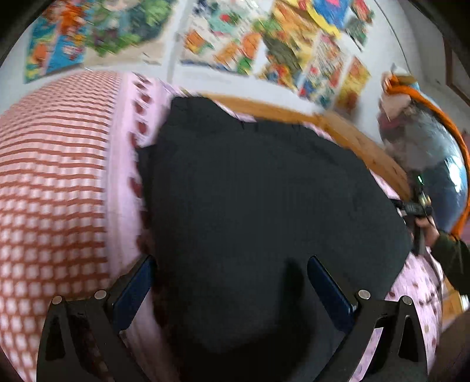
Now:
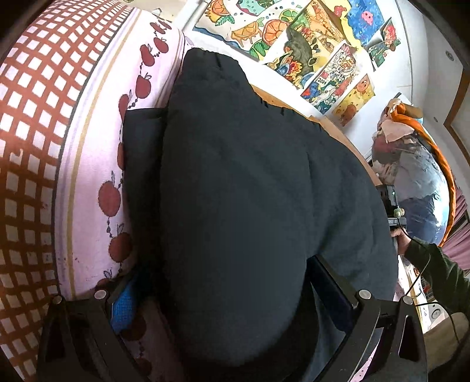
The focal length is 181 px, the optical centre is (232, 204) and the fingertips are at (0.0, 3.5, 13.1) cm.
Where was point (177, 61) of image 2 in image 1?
[162, 107]
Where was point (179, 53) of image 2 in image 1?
[162, 101]
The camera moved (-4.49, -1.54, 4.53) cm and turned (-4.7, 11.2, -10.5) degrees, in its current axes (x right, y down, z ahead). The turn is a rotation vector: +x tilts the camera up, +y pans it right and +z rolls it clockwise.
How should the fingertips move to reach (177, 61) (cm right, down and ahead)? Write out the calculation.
Match in image 1: (162, 107)
Lens distortion: too large to triangulate
Depth by eye ≈ 11.3 cm
Right of the camera ≈ -4.7 cm
Down from the camera ≈ -12.1 cm
Offset = (right, down, depth) − fingertips = (-4.7, -12.1, 11.3) − (0.0, 3.5, 13.1) = (-4.7, -15.6, -1.8) cm
Between the fingers? no
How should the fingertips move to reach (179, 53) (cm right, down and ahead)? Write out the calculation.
Match in image 1: (162, 101)
Lens distortion: too large to triangulate
Depth by eye ≈ 11.3 cm
Right of the camera ≈ -4.7 cm
Down from the camera ≈ -13.3 cm
Offset = (right, down, depth) − fingertips = (-4.7, -13.3, 11.3) − (0.0, 3.5, 13.1) = (-4.7, -16.8, -1.8) cm
Between the fingers? no
